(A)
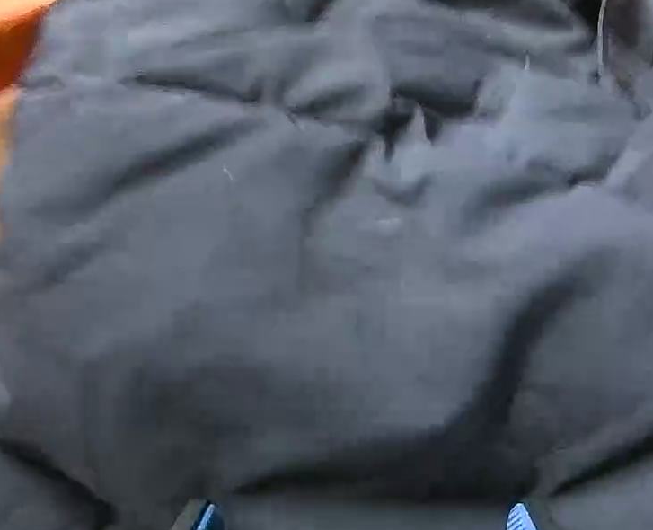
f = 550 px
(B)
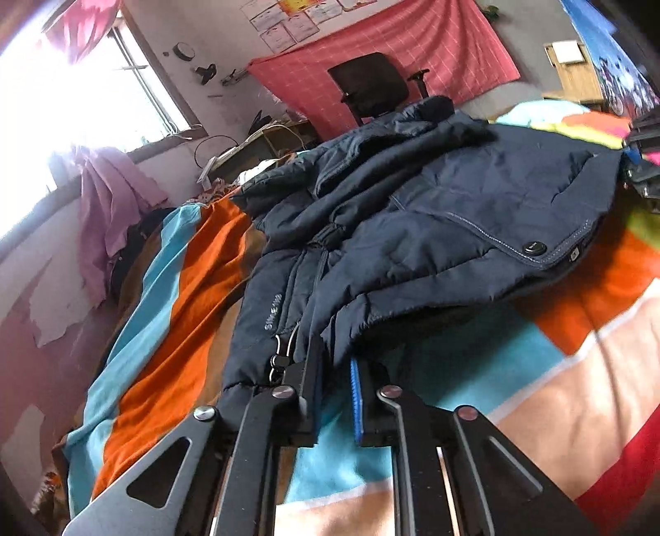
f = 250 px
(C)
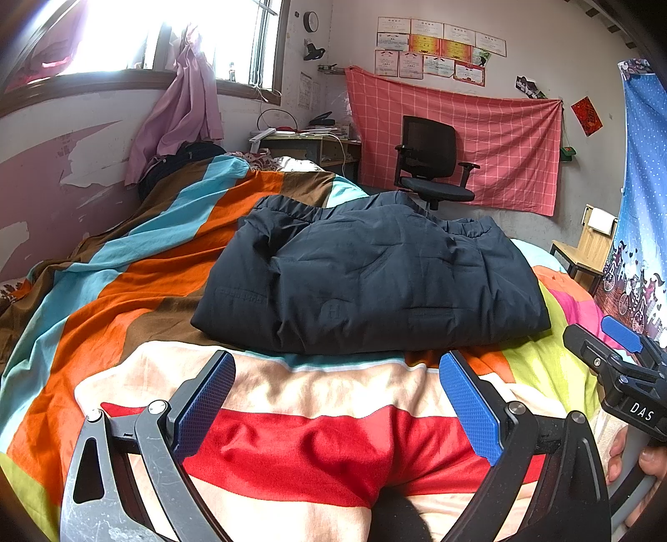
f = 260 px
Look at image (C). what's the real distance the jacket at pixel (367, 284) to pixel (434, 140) 179 cm
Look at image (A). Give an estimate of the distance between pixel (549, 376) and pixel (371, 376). 4 cm
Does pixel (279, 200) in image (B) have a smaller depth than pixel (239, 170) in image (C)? yes
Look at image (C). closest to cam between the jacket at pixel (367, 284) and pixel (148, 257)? the jacket at pixel (367, 284)
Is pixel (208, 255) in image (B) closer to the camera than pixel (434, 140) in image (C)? yes
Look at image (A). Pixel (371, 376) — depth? 11 cm
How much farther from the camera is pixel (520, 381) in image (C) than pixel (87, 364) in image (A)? 14 cm
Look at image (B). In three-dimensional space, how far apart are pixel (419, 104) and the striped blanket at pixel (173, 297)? 58 cm
